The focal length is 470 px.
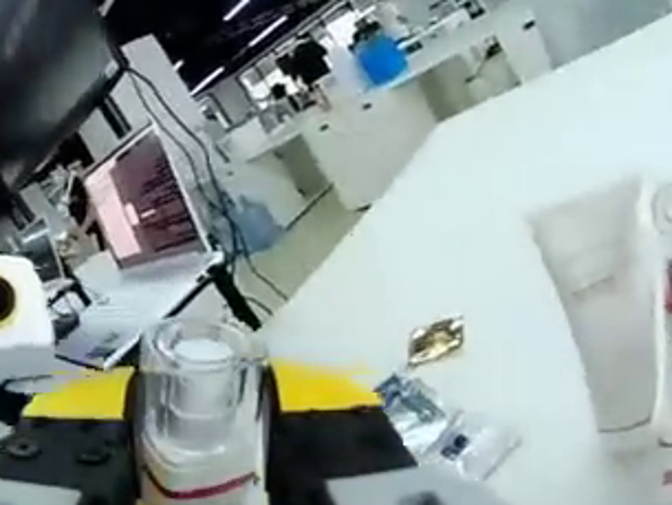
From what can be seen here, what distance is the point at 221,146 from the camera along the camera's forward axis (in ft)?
12.799

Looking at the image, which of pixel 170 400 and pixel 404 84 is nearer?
pixel 170 400

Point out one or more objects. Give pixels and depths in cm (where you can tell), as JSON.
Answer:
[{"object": "white squeeze tube", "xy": [593, 296]}, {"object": "small gold foil sachet", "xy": [435, 340], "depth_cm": 48.0}]

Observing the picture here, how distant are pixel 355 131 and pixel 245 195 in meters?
1.272

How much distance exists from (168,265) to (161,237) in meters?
0.055

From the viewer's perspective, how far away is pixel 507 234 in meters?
0.569

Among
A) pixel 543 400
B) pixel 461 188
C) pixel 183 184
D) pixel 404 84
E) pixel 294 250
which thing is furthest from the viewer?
pixel 294 250

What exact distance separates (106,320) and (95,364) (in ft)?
0.541

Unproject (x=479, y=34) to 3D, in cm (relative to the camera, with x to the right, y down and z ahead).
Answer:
(90.1, -118.5, 240.0)

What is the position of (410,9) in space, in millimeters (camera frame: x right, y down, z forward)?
(1010, -2705, 4826)

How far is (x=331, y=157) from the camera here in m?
3.206

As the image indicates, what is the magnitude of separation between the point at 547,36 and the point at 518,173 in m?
0.686

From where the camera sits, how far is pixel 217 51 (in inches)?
190.80

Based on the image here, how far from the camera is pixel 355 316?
2.033ft

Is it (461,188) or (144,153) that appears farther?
(461,188)

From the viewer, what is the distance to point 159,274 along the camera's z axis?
2.556 ft

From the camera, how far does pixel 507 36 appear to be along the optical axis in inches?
81.48

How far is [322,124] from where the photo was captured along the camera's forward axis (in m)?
3.071
